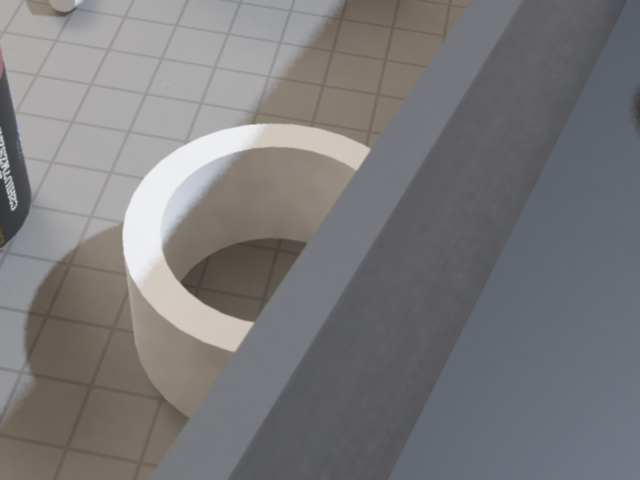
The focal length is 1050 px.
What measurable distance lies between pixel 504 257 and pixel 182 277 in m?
0.12

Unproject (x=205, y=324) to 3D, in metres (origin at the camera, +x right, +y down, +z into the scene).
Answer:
(-0.034, 0.025, 0.311)

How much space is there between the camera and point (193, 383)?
0.33m

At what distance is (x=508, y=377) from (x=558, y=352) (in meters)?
0.02

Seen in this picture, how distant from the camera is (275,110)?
0.45 m

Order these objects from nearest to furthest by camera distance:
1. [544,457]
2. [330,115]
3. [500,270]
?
[544,457] < [500,270] < [330,115]

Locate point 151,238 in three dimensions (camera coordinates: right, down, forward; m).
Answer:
(-0.053, 0.000, 0.331)

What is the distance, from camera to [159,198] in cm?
34.3

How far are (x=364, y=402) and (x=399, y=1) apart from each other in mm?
311

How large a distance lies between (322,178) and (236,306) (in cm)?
5.5

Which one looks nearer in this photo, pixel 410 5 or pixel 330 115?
pixel 330 115

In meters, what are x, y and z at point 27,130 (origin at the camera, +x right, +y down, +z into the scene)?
(-0.119, -0.045, 0.428)

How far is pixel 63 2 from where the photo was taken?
0.47 m

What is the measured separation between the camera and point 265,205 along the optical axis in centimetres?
38.4

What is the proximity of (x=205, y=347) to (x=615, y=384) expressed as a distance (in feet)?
0.48

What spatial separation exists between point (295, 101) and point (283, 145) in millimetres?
91

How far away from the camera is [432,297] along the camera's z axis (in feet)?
0.87

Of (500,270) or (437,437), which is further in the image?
(500,270)

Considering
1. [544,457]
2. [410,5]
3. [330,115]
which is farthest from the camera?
[410,5]

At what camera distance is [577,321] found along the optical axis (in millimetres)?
377

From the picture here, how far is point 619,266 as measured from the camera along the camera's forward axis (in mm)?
395

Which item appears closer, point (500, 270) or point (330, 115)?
point (500, 270)

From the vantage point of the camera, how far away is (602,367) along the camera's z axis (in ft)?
1.20
